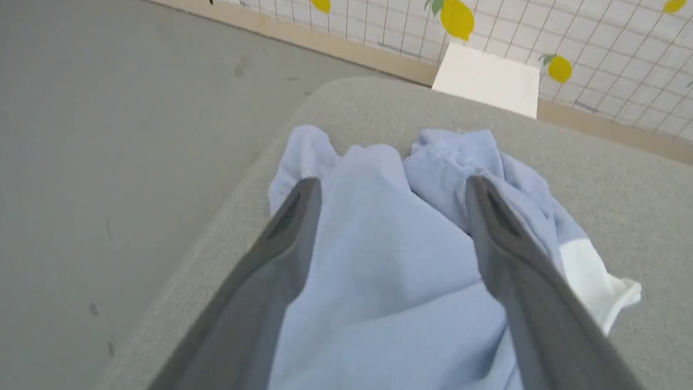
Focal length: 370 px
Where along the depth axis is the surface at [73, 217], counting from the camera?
It's 0.684 m away.

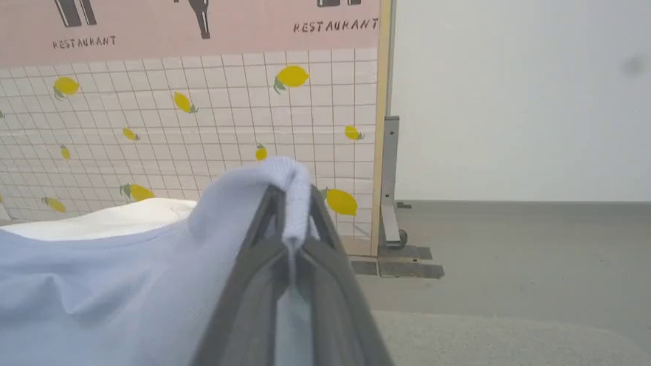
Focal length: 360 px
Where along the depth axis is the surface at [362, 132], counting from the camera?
It's 0.807 m away.

